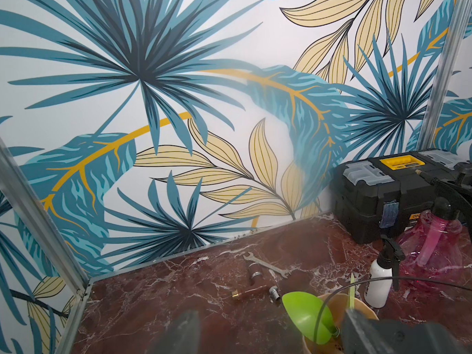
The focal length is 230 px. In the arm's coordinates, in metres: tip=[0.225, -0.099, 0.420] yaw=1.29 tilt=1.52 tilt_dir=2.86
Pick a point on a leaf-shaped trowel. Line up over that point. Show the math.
Leaf-shaped trowel: pixel (302, 304)
Where the gripper would land: below the picture
Gap right in the picture ~ 0.057 m
Gap up in the picture ~ 0.197 m
Picture right, in the arm's axes = (cos(yaw), sin(yaw)) = (cos(1.29), sin(1.29)) = (0.277, 0.961)
Picture up, in the arm's axes = (-sin(yaw), cos(yaw)) = (-0.961, 0.277)
Move = gap right * picture right + gap up * picture up = 0.057 * (0.277, 0.961) + 0.197 * (-0.961, 0.277) = (-0.174, 0.109) m
Target = tip + move = (0.225, -0.099) + (-0.174, 0.109) = (0.051, 0.010) m
Distance to move = sqrt((-0.174)**2 + 0.109**2) = 0.205 m
Lined up already (within 0.02 m)? 0.205 >= 0.02, so no
